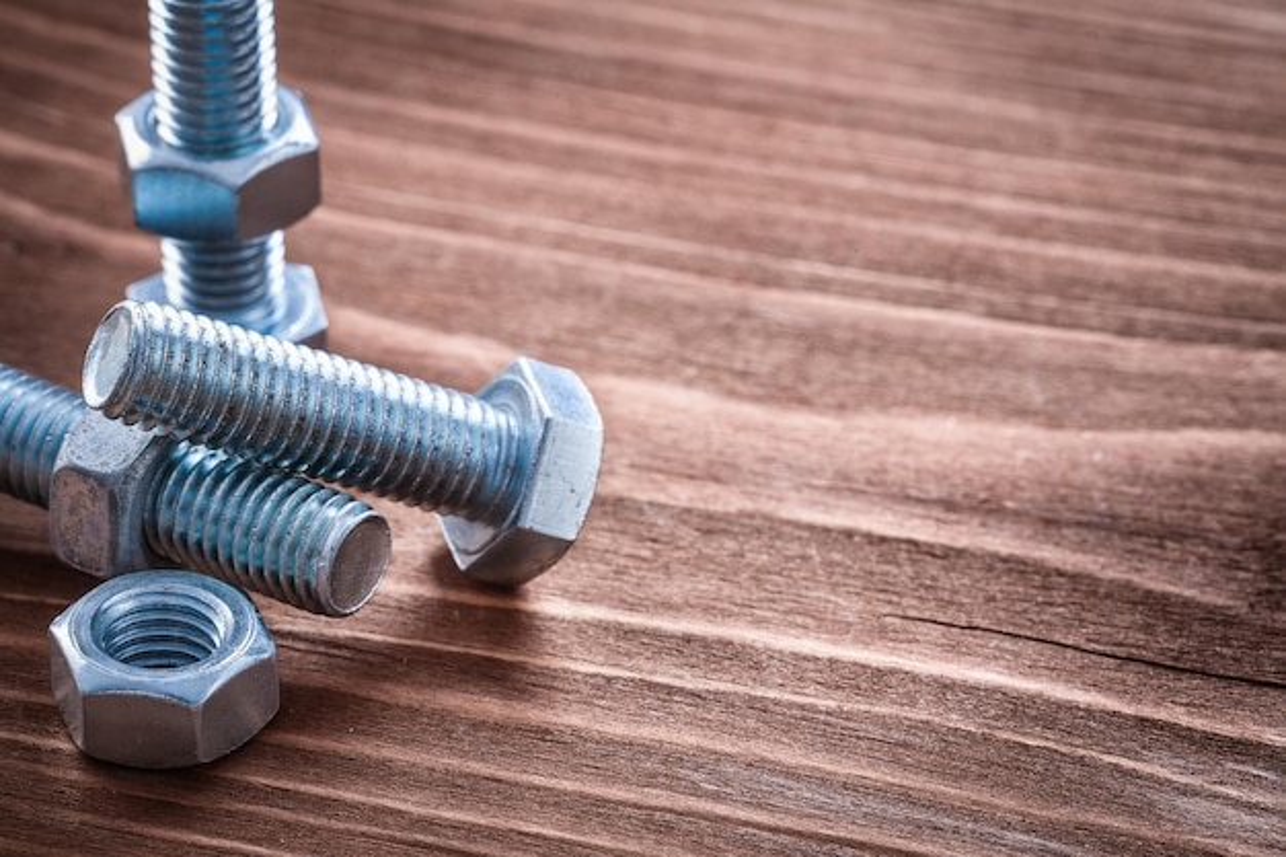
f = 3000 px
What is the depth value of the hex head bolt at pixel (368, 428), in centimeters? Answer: about 26.9 cm
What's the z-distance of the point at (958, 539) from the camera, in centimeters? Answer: about 29.3 cm
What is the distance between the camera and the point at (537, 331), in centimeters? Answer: about 32.0 cm
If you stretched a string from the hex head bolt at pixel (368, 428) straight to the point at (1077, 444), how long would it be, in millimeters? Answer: about 80 mm
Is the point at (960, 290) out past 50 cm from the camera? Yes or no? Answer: no
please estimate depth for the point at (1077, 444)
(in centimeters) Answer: about 30.8 cm
